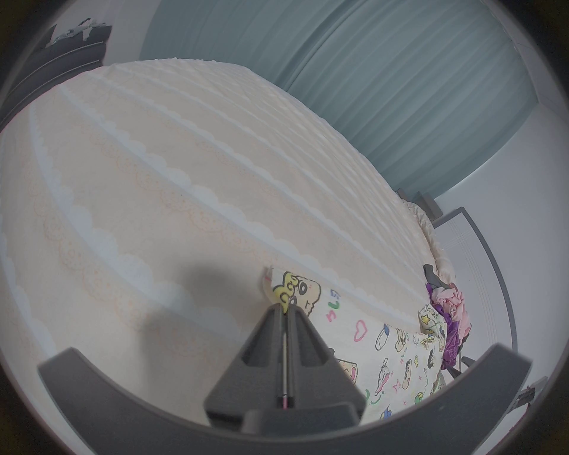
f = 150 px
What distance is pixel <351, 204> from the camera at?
11.2 in
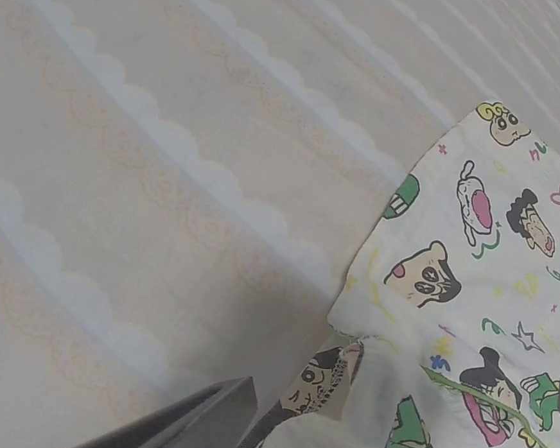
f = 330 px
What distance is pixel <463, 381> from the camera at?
5.8 in
